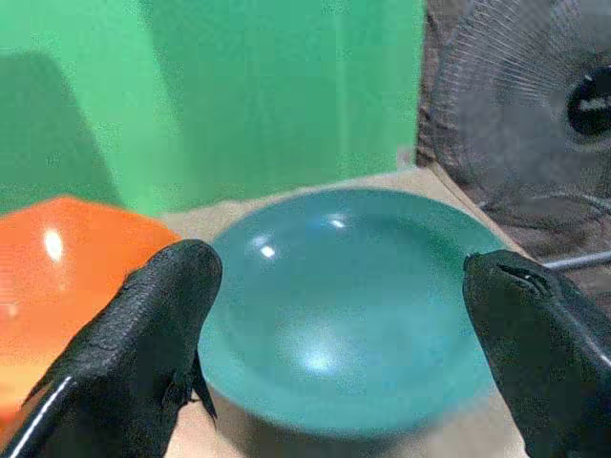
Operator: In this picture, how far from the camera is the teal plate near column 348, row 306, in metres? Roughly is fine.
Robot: around 0.27 metres
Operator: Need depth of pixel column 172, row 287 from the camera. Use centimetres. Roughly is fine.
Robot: around 7 centimetres
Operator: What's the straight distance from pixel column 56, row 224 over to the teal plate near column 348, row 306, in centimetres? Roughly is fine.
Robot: around 25 centimetres
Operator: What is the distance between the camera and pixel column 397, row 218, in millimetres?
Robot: around 333 millimetres
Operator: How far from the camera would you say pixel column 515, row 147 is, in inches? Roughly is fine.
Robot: around 24 inches
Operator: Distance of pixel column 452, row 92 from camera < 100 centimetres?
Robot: yes
